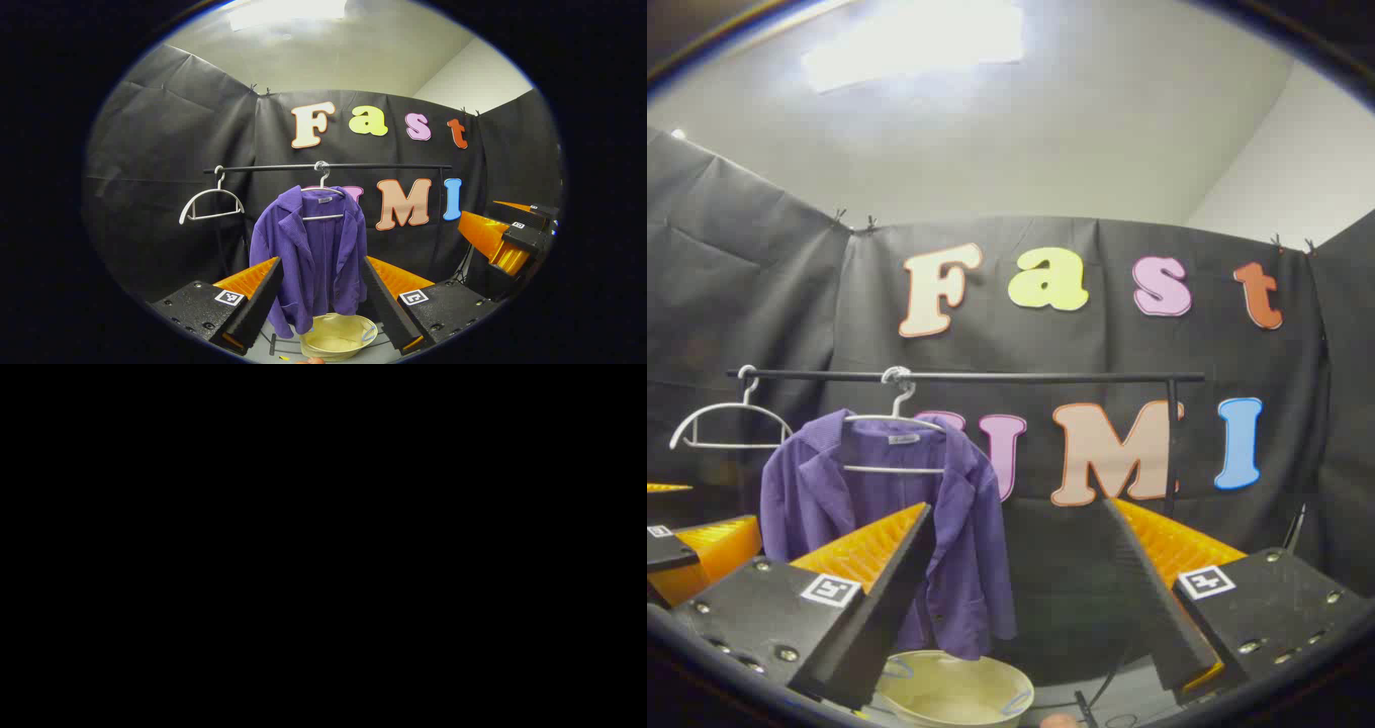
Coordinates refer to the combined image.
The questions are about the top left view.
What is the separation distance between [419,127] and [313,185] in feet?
2.43

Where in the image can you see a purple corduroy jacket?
(309, 253)

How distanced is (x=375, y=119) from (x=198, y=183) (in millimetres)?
909

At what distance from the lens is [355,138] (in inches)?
30.47

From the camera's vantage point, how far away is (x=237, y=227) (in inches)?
27.95

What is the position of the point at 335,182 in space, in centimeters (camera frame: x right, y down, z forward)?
(6.2, -1.1, 75.4)

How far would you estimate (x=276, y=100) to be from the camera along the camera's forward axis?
847 mm

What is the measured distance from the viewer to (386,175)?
754mm

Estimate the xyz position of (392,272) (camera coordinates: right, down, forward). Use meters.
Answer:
(0.055, 0.079, 0.102)

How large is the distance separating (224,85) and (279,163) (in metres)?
0.57

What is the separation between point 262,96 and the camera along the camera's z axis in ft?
2.82

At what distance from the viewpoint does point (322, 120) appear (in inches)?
30.69

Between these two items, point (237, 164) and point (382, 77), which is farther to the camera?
point (382, 77)

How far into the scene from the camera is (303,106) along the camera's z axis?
804mm

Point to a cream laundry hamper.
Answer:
(335, 336)

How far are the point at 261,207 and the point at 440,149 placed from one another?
1082 mm

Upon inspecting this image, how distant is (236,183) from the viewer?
0.71 metres

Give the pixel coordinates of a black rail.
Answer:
[328,166]

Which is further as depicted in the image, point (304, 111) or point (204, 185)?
point (304, 111)

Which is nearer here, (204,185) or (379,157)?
(204,185)

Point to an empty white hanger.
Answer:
(211, 202)
